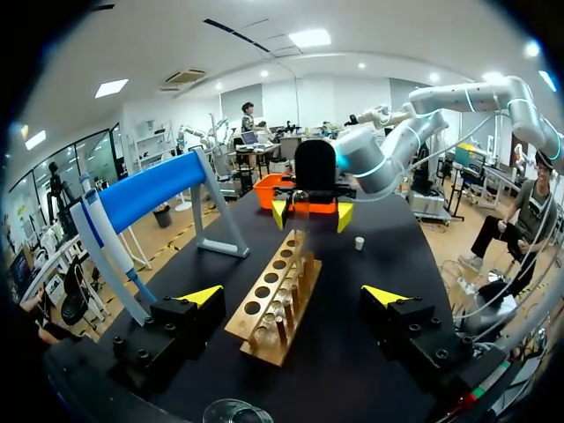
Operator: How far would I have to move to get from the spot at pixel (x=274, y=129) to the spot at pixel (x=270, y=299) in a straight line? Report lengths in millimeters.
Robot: 5341 millimeters
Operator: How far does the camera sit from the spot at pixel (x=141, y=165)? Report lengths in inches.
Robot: 127.1 inches
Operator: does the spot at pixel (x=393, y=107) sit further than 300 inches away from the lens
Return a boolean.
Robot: false
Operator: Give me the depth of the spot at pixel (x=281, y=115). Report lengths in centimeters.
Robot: 486.1 centimeters
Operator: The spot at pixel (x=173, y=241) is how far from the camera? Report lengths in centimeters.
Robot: 191.9 centimeters
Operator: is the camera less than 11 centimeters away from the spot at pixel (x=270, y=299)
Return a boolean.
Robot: false
